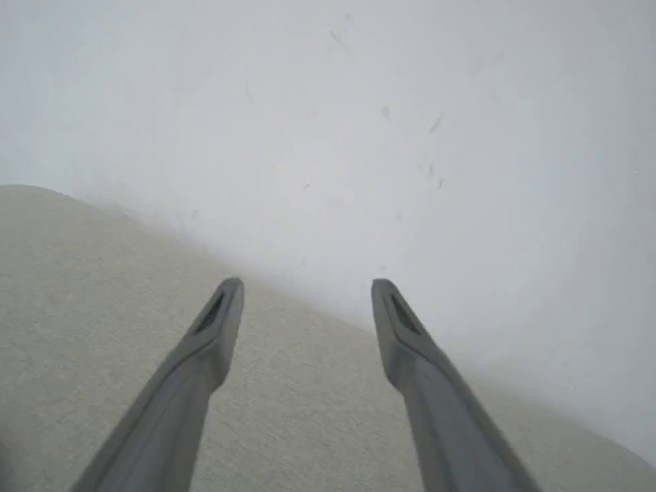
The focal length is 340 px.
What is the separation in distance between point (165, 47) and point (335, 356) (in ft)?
1.725

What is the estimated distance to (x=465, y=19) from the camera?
37.1 cm

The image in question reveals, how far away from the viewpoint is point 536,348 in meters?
0.525

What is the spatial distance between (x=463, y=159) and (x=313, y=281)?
0.323 metres

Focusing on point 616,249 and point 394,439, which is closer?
point 394,439

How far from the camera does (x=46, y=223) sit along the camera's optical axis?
43.0 centimetres

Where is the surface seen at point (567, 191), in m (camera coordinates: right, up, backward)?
(0.288, 0.066, -0.415)

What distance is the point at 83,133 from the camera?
654 millimetres

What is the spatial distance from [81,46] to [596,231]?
0.851 meters

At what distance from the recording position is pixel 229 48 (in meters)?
0.473

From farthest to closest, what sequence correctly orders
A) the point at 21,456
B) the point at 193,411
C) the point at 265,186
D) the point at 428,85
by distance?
the point at 265,186 → the point at 428,85 → the point at 21,456 → the point at 193,411

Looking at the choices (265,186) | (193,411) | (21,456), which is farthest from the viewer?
(265,186)

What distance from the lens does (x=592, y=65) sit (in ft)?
1.158

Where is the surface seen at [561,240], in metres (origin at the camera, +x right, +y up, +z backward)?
(0.299, 0.006, -0.443)

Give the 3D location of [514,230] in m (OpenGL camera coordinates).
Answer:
(0.247, 0.020, -0.458)

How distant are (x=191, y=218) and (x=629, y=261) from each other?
27.21 inches

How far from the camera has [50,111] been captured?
0.658m

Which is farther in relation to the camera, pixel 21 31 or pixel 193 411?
pixel 21 31

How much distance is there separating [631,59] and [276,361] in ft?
1.569

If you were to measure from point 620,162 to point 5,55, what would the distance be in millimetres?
1067

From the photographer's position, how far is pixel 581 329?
0.486 meters

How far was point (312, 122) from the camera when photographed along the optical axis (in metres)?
0.483

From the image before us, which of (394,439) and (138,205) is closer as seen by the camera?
(394,439)
